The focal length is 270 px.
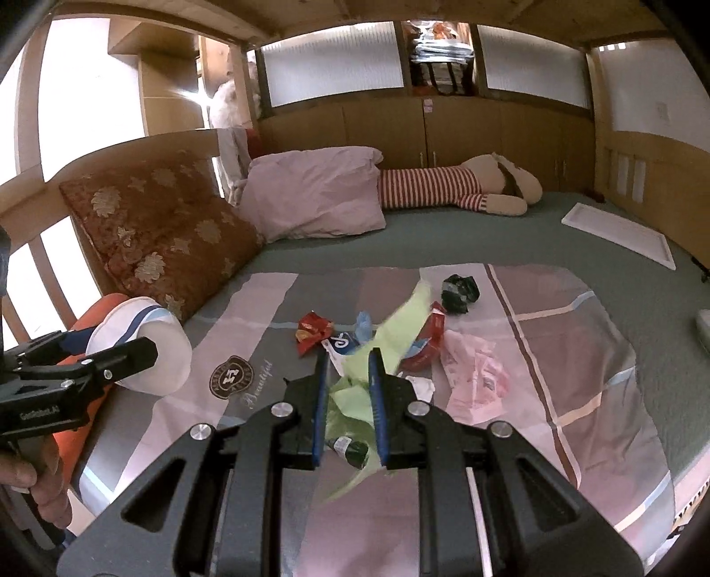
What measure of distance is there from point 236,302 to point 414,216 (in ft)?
2.068

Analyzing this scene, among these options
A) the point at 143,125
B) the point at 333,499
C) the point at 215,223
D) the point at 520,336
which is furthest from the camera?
the point at 143,125

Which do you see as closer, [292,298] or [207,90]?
[292,298]

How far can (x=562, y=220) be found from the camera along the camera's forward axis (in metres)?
0.733

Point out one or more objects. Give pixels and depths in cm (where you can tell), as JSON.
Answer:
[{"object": "bed", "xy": [444, 242], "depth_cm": 68.4}, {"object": "white flat panel", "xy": [621, 233]}, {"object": "striped plush toy", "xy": [453, 187], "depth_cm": 91.0}, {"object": "floral red-brown cushion", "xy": [164, 235], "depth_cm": 50.4}, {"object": "pink pillow", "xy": [315, 195], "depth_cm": 83.1}, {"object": "patchwork blanket", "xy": [577, 355], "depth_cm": 29.6}]

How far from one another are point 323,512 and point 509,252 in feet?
2.144

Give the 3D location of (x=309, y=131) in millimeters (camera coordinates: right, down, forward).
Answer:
(-212, -778, 1190)

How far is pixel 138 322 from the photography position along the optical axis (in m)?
0.156

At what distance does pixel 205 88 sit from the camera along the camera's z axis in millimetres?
1060

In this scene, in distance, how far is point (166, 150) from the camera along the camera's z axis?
24.29 inches

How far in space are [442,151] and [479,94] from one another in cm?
39.5

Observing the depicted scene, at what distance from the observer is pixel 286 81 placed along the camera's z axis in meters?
1.115

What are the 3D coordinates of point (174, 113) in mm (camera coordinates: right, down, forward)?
(-1603, -1580, 1705)

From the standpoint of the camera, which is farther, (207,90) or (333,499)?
(207,90)

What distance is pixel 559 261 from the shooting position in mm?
531

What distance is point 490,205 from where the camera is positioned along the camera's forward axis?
2.752ft

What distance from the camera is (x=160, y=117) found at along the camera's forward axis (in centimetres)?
155.2

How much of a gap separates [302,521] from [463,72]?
1761 mm
